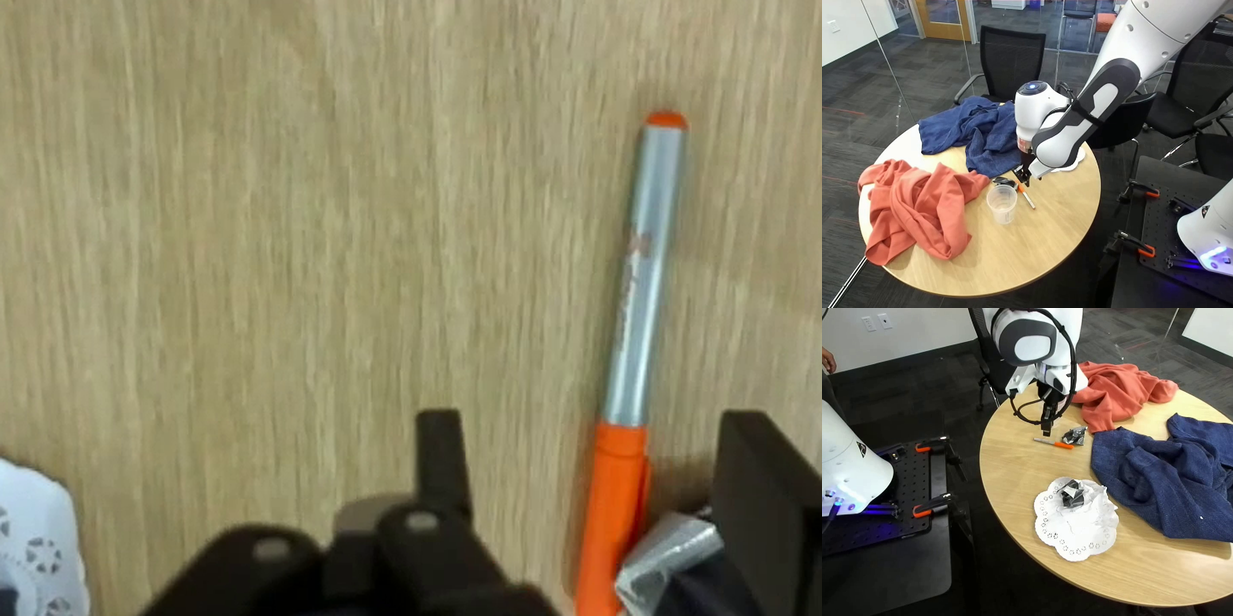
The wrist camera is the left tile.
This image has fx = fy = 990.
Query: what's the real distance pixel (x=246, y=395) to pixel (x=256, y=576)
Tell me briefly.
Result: About 14.0 cm, straight-line.
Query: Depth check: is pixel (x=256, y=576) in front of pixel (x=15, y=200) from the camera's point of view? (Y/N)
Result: Y
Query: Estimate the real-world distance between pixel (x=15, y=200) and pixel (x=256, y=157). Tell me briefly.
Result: Roughly 5.9 cm in a straight line.
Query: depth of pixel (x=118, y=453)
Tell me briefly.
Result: Depth: 25.4 cm.
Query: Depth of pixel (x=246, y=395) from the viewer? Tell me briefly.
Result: The camera is 24.8 cm from pixel (x=246, y=395).
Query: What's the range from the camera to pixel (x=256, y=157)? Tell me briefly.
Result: It's 23.2 cm away.
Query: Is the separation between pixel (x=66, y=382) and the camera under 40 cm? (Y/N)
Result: Y
